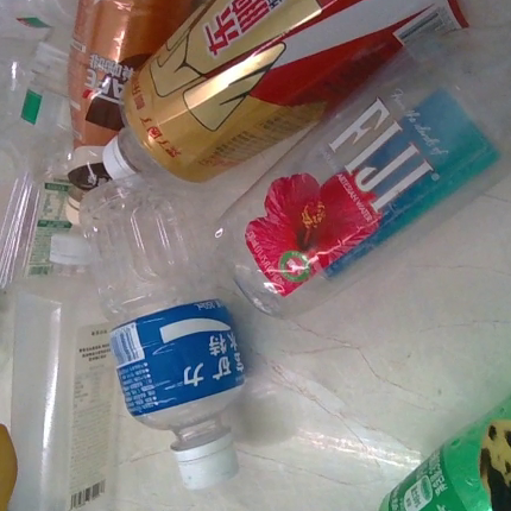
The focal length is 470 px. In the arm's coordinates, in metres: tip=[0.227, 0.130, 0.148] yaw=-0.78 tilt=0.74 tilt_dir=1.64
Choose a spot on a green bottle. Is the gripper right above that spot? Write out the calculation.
Green bottle: pixel (452, 490)
Going straight down, the gripper lands at: (423, 349)
Gap right in the image ≈ 0.021 m
Gap up in the image ≈ -0.037 m
Image right, in the arm's axes = (cos(yaw), sin(yaw)) = (cos(-0.78), sin(-0.78)) = (0.711, -0.703)
Image up, in the arm's axes = (-sin(yaw), cos(yaw)) = (0.703, 0.711)
Move = gap right × image right + gap up × image up = 0.021 × (0.711, -0.703) + (-0.037) × (0.703, 0.711) = (-0.011, -0.041) m
New position = tip + move = (0.227, 0.130) + (-0.011, -0.041) = (0.216, 0.089) m
Length of the move = √((-0.011)² + (-0.041)²) = 0.042 m
Lined up (within 0.02 m)? 0.042 ≥ 0.02, so no
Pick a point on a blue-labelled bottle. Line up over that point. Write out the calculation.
Blue-labelled bottle: pixel (178, 365)
Going straight down, the gripper lands at: (423, 349)
Gap right in the image ≈ -0.097 m
Gap up in the image ≈ -0.007 m
Image right, in the arm's axes = (cos(yaw), sin(yaw)) = (cos(-0.78), sin(-0.78)) = (0.711, -0.703)
Image up, in the arm's axes = (-sin(yaw), cos(yaw)) = (0.703, 0.711)
Move = gap right × image right + gap up × image up = -0.097 × (0.711, -0.703) + (-0.007) × (0.703, 0.711) = (-0.074, 0.063) m
New position = tip + move = (0.227, 0.130) + (-0.074, 0.063) = (0.153, 0.193) m
Length of the move = √((-0.074)² + 0.063²) = 0.097 m
Lined up before the move (within 0.02 m)? 0.097 ≥ 0.02, so no
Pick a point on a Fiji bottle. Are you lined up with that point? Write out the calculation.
Fiji bottle: pixel (376, 199)
Going straight down, the gripper lands at: (423, 349)
Gap right in the image ≈ -0.002 m
Gap up in the image ≈ 0.060 m
Image right, in the arm's axes = (cos(yaw), sin(yaw)) = (cos(-0.78), sin(-0.78)) = (0.711, -0.703)
Image up, in the arm's axes = (-sin(yaw), cos(yaw)) = (0.703, 0.711)
Move = gap right × image right + gap up × image up = -0.002 × (0.711, -0.703) + 0.060 × (0.703, 0.711) = (0.041, 0.044) m
New position = tip + move = (0.227, 0.130) + (0.041, 0.044) = (0.268, 0.174) m
Length of the move = √(0.041² + 0.044²) = 0.060 m
Lined up (within 0.02 m)? 0.060 ≥ 0.02, so no
